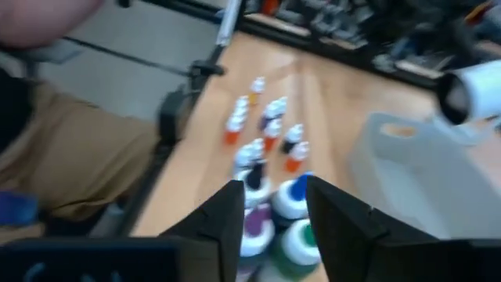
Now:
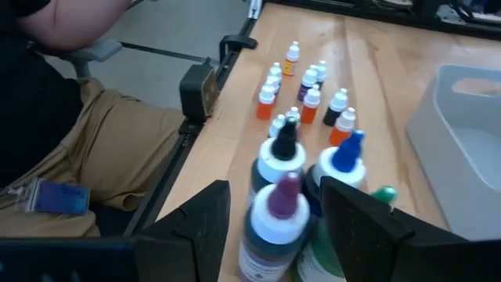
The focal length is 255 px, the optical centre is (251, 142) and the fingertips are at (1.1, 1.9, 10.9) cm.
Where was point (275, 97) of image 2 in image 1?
[241, 126]
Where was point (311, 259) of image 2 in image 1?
[272, 269]
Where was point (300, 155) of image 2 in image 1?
[267, 186]
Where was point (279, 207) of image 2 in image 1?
[250, 228]
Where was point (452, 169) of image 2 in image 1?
[375, 197]
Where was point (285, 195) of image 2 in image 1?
[254, 220]
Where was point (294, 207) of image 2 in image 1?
[260, 230]
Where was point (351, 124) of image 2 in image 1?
[304, 155]
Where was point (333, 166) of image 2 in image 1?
[289, 196]
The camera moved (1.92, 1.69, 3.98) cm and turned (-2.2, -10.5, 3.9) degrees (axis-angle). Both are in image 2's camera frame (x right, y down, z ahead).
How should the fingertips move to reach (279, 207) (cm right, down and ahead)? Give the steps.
In image 1: (250, 228)
Lens distortion: small
Without the rotation = (250, 228) rotated by (2.2, 10.5, -3.9) degrees = (303, 217)
Shift in x = 303 − 279 = 24 px
Pixels from centre = 303 − 251 = 52 px
Depth = (focal length × move right − pixels from centre × move ahead) ÷ shift = (255 × 1.92 − 52 × 3.98) ÷ 24 = (489.6 − 206.96) ÷ 24 = 282.64 ÷ 24 = 11.8 cm
Right of the camera = (x − centre x) × depth ÷ focal length = (279 − 251) × 11.8 ÷ 255 = 1.3 cm
Down from the camera = (y − centre y) × depth ÷ focal length = (207 − 142) × 11.8 ÷ 255 = 3.0 cm
From the fingertips = (right, down, depth) − fingertips = (1.3, 3.0, 11.8) − (1.1, 1.9, 10.9) = (0.2, 1.1, 0.9) cm
Between the fingers? maybe
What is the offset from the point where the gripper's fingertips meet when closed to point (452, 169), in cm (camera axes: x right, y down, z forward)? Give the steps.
In image 1: (375, 197)
Lens distortion: small, but the parallax is too slight for a reliable depth
Depth ≈ 23.1 cm
Right of the camera ≈ 18.4 cm
Down from the camera ≈ 2.5 cm
From the fingertips = (right, down, depth) − fingertips = (18.4, 2.5, 23.1) − (1.1, 1.9, 10.9) = (17.3, 0.6, 12.2) cm
Between the fingers? no
